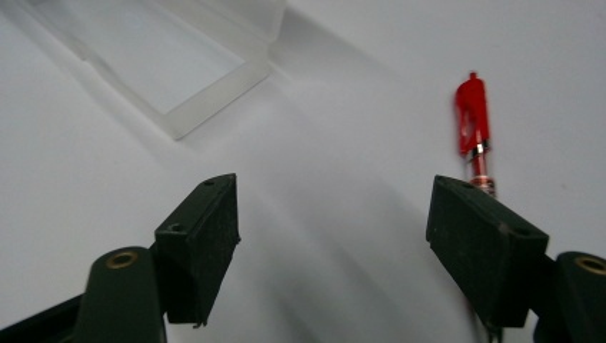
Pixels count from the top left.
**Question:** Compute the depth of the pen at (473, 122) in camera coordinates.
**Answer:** Roughly 6.4 inches.

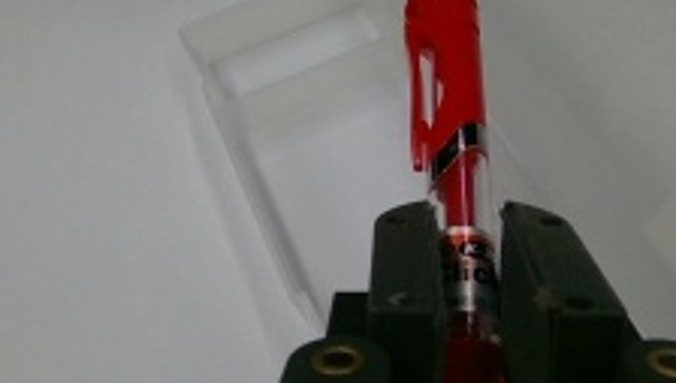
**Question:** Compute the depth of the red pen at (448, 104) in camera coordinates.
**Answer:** Roughly 4.0 inches.

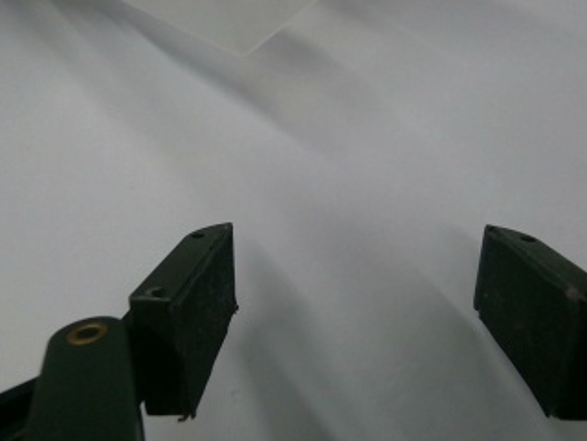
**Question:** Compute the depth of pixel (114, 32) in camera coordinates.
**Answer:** Roughly 7.5 inches.

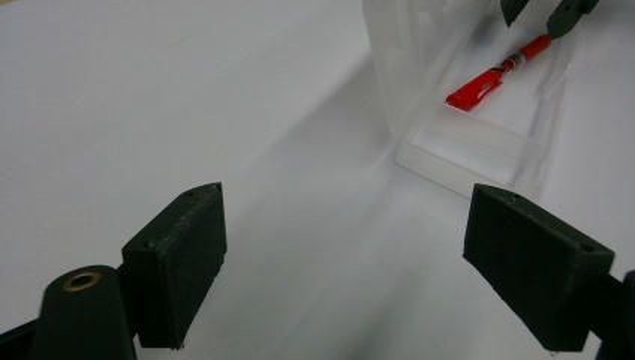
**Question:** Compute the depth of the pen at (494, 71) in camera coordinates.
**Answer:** Roughly 9.1 inches.

